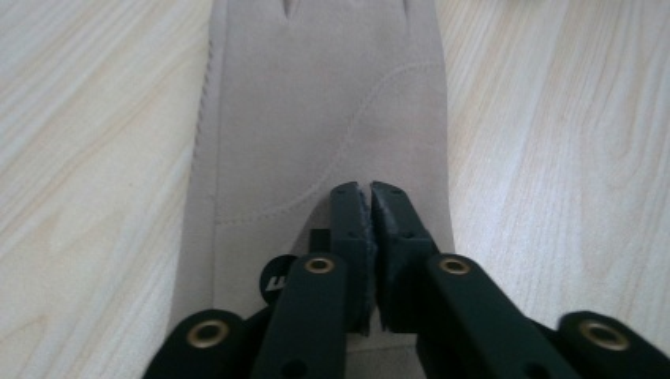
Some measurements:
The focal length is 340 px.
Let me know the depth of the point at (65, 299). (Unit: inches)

I'd estimate 4.8 in.

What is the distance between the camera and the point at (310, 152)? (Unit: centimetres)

Roughly 12.8 cm from the viewpoint.

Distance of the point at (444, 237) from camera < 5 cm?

no

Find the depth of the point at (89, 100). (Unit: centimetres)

Depth: 14.9 cm.

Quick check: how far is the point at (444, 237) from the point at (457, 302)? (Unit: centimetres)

About 6.1 cm.

